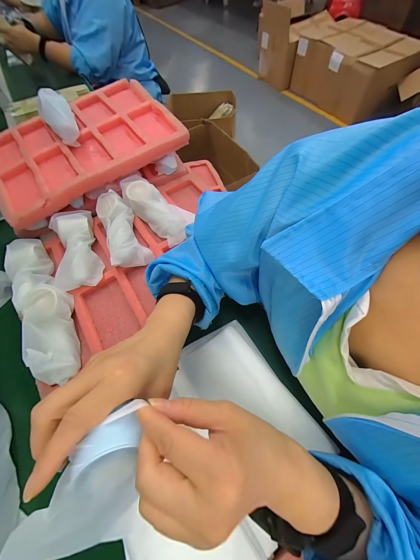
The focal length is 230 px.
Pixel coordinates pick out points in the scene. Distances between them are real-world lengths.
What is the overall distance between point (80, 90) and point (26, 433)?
39.74 inches

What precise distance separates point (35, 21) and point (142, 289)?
166.7 centimetres

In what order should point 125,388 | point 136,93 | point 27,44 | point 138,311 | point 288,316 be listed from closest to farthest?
point 125,388, point 288,316, point 138,311, point 136,93, point 27,44

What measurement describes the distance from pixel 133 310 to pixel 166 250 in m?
0.14

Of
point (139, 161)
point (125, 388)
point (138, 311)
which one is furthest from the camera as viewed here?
point (139, 161)

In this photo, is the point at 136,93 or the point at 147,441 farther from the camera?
the point at 136,93

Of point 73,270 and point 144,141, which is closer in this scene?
point 73,270

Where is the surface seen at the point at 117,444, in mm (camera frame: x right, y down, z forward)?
(-64, 114, 158)

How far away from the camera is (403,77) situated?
1690 millimetres

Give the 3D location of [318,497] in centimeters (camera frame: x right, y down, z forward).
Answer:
(8.7, 17.5, 18.3)

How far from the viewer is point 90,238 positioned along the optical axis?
483 millimetres

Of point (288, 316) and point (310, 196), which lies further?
point (288, 316)

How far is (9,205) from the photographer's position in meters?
0.46

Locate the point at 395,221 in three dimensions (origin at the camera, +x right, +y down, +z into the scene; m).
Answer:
(0.124, -0.039, 0.152)

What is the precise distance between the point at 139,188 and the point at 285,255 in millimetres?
409

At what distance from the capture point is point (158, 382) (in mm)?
208

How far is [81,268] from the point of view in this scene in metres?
0.43

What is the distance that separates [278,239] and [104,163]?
468 millimetres

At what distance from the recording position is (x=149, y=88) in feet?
3.69

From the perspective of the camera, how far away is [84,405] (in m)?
0.16

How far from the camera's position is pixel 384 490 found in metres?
0.20

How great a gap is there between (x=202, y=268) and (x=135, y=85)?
614 millimetres

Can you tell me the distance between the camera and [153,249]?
47.9 centimetres
